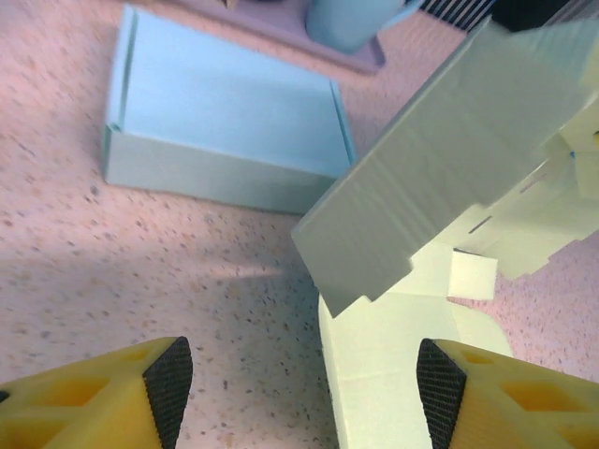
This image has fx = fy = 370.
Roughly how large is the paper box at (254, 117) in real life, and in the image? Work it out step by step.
Real span ≈ 15.3 cm
Edges: (109, 93), (350, 134)
Span in pixels = √((350 - 109)² + (134 - 93)²) = 244 px
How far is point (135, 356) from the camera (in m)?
0.08
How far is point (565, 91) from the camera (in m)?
0.10
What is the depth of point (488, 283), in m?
0.29
